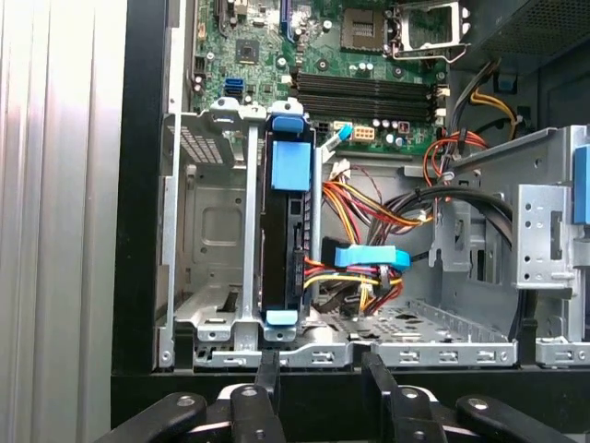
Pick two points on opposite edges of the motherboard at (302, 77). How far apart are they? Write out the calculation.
Real size ≈ 23.9 cm
Endpoints: (194, 77), (445, 77)
Apparent size = 445 - 194 = 251 px
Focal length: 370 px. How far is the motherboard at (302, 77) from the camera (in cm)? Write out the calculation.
Distance from the camera = focal length * real size / apparent size = 370 * 23.9 / 251 = 35.2 cm
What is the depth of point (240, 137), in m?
0.270
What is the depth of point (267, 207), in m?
0.200
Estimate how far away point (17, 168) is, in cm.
33.2
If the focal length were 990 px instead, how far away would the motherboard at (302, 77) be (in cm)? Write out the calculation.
Distance from the camera = focal length * real size / apparent size = 990 * 23.9 / 251 = 94.3 cm
